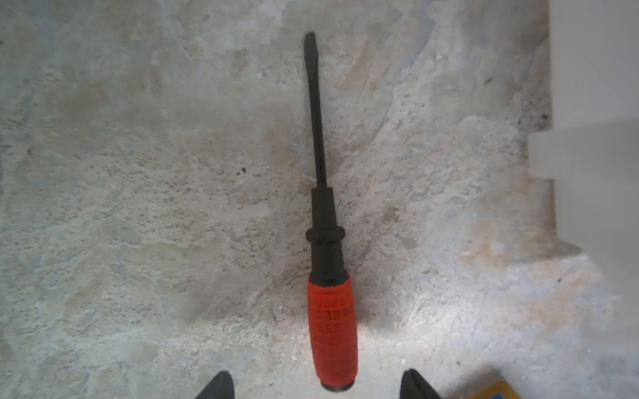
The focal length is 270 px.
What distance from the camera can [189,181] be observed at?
11.0cm

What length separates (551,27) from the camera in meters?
0.092

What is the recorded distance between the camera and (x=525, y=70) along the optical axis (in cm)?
9.4

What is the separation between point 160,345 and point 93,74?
109 mm

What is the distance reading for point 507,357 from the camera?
4.27 inches

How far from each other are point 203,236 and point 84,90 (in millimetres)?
68

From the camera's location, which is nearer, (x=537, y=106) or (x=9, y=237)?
(x=537, y=106)

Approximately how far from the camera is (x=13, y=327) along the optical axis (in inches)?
4.97

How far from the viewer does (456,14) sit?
94 millimetres

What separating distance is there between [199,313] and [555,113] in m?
0.157

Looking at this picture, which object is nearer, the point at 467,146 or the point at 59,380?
the point at 467,146

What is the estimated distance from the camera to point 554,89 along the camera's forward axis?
94 millimetres

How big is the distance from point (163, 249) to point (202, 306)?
0.029 metres

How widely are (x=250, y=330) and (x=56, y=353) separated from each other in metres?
0.098

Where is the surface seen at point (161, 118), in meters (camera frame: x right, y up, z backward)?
(-0.061, 0.029, -0.107)

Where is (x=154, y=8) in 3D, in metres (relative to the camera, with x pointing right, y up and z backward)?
(-0.059, 0.063, -0.102)

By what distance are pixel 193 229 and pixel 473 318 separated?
121mm

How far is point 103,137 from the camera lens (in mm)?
110

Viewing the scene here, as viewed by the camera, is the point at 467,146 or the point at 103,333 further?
the point at 103,333

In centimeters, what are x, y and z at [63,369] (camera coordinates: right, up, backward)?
(-12.6, -7.8, -12.8)

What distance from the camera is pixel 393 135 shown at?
0.101 metres
